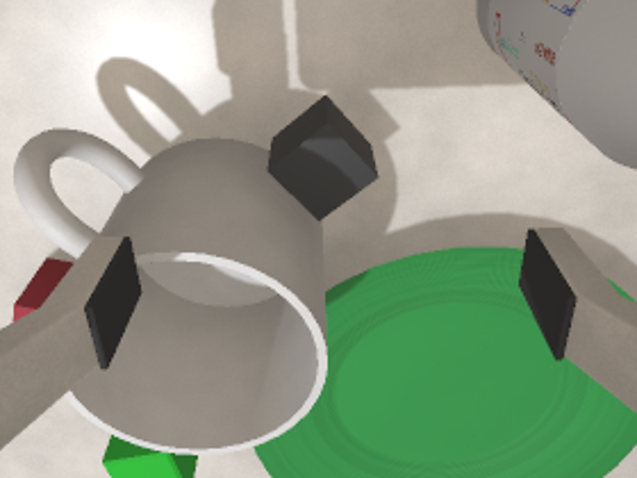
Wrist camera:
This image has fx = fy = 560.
Please determine whether the plate at [449, 388] is closer to the camera than the block at [321, 158]. No.
Quick one: depth of the point at [503, 178]? Close to 9 inches.
Determine whether the mug at [196, 319] is positioned at a distance of less than 5.9 inches from the camera. No.
What's the camera depth reading for the point at [467, 110]? Around 9 inches.
Can you tell how far the point at [194, 26] is from the camera? Looks like 8 inches.
Distance of the point at [110, 383] from the lens? I'd estimate 8 inches.
